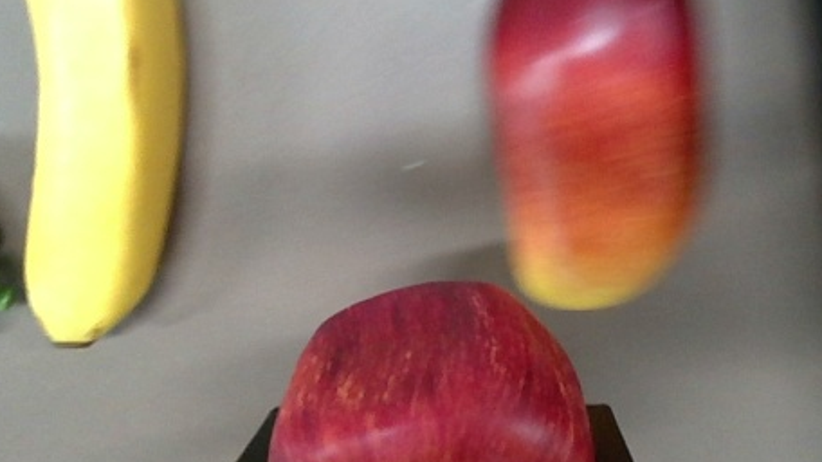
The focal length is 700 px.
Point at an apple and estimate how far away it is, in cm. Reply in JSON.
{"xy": [431, 446], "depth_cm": 11.4}
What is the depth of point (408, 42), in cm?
23.3
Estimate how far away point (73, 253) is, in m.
0.212
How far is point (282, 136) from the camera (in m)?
0.239
